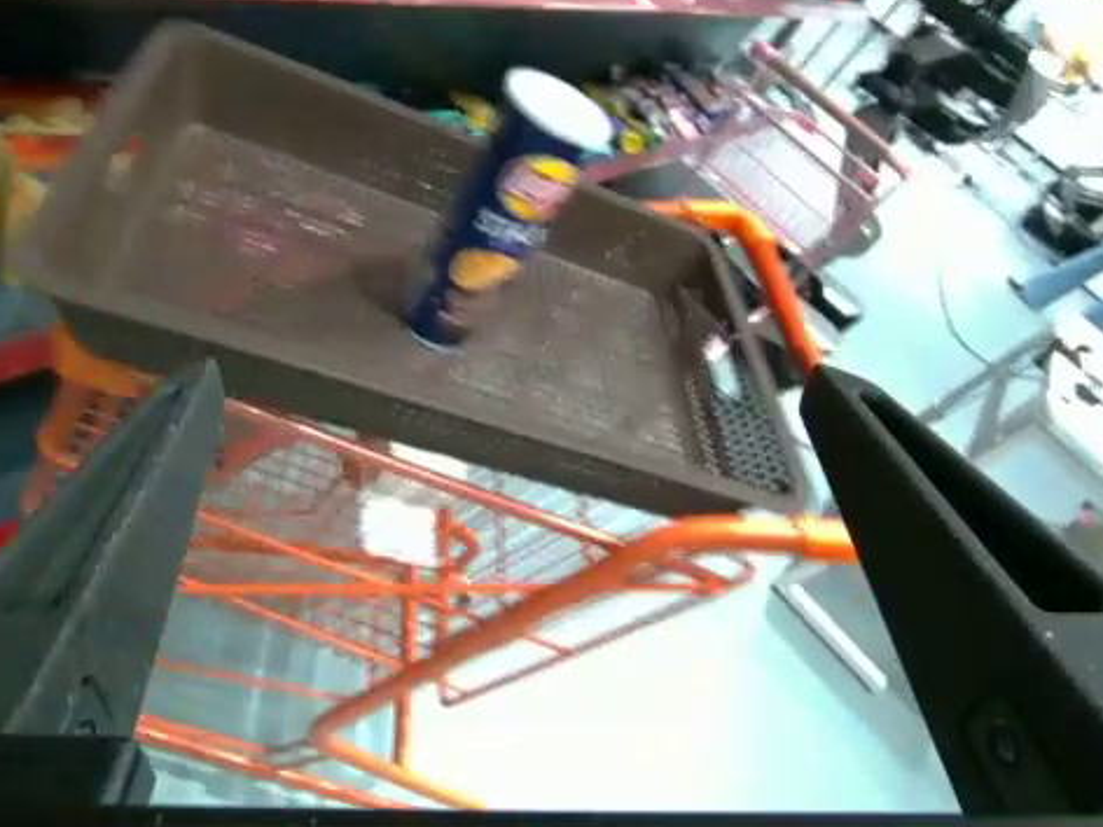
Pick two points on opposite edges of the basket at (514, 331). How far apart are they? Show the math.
True span ≈ 55.0 cm
Opposite edges: (73, 161), (790, 439)
Apparent span = √((790 - 73)² + (439 - 161)²) = 769 px
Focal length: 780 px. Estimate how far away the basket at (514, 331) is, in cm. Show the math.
Depth = focal length · true span / apparent span = 780 · 55.0 / 769 = 55.8 cm
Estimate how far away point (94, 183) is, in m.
0.492
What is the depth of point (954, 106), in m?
1.985
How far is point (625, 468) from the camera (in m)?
0.507
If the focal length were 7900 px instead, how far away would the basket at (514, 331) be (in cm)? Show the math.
Depth = focal length · true span / apparent span = 7900 · 55.0 / 769 = 565.0 cm
